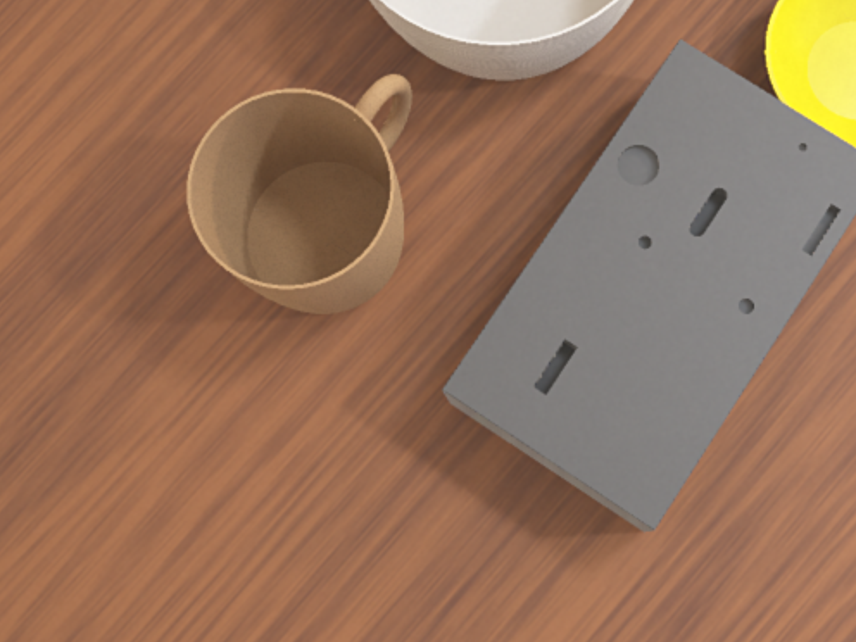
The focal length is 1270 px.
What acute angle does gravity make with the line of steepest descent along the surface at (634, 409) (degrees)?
Around 90°

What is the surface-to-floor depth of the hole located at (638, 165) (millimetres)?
Around 4 mm

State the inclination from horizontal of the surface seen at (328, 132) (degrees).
Around 86°

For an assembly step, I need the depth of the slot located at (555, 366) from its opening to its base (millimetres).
Around 12 mm

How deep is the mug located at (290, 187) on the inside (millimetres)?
Around 92 mm

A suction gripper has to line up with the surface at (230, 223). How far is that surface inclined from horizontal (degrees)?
Around 85°

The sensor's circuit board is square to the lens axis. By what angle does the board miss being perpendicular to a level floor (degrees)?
Around 79°

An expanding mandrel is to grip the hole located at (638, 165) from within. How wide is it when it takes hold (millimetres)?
Around 21 mm

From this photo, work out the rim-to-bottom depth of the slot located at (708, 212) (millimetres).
Around 11 mm

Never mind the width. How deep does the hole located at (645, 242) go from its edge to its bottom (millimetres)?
Around 5 mm

